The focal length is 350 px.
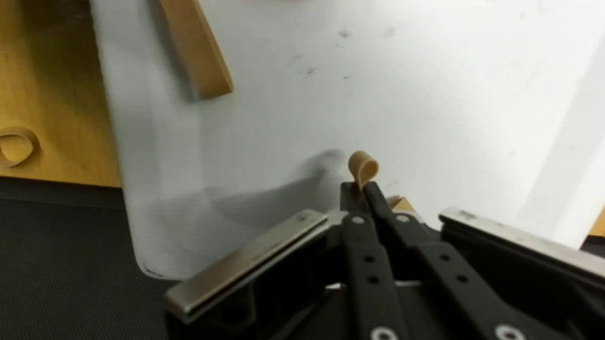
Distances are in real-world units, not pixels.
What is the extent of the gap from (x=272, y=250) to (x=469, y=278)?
0.054 m

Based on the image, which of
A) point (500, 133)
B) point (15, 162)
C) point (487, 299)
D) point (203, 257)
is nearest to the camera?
point (487, 299)

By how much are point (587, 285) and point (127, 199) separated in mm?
200

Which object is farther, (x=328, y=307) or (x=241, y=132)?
(x=241, y=132)

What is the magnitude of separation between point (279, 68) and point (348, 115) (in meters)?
0.042

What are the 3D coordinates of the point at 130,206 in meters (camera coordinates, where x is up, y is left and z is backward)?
(-0.020, 0.096, -0.194)

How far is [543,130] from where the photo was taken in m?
0.181

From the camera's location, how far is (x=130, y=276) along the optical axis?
0.322m

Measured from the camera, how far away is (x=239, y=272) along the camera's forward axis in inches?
3.75

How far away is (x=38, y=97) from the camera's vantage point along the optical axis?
1.046ft

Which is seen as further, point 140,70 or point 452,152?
point 452,152

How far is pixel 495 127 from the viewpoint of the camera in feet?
0.591

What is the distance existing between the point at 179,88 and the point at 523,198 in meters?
0.196

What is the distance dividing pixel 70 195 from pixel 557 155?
1.408 ft

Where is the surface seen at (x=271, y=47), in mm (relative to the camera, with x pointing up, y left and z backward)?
(56, 14, -159)

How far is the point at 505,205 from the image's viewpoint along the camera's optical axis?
0.659 ft

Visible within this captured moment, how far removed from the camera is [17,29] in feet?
0.960

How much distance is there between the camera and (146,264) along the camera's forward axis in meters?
0.211

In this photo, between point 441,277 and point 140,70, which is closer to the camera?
point 441,277

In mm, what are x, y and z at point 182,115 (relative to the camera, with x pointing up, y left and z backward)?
(27, 59, -172)

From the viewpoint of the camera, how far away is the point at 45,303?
299mm

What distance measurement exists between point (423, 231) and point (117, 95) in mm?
149

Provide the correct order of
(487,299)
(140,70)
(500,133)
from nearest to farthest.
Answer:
(487,299) → (140,70) → (500,133)
